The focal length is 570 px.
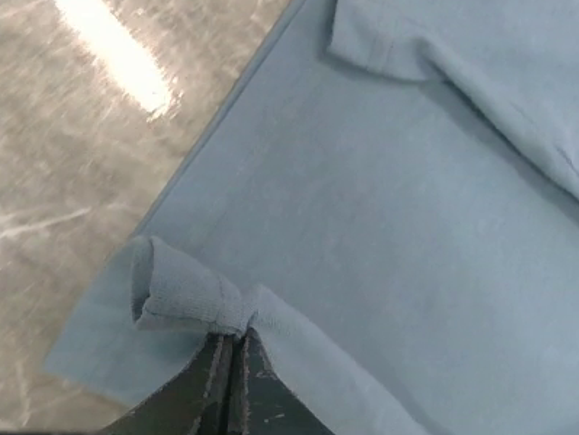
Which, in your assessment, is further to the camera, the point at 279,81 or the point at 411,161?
the point at 411,161

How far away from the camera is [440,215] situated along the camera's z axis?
0.827 feet

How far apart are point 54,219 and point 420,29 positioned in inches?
6.07

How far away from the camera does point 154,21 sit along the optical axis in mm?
202

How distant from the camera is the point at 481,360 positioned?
0.891ft

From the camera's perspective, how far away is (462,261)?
26.0cm

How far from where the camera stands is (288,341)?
21.5 centimetres

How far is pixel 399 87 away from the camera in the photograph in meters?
0.24

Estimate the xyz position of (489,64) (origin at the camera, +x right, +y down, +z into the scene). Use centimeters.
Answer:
(8.2, -6.2, 24.3)

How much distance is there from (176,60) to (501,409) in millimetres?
223

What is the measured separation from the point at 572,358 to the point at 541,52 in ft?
0.50

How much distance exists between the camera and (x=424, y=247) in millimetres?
252

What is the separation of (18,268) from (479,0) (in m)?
0.21

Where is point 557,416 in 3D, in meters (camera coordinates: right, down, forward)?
(0.140, 0.104, 0.293)

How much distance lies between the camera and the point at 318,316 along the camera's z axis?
0.24 m

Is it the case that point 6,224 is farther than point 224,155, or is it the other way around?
point 224,155

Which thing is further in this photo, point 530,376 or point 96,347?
point 530,376

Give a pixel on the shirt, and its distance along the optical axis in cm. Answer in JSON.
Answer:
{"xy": [481, 210], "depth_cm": 25.9}
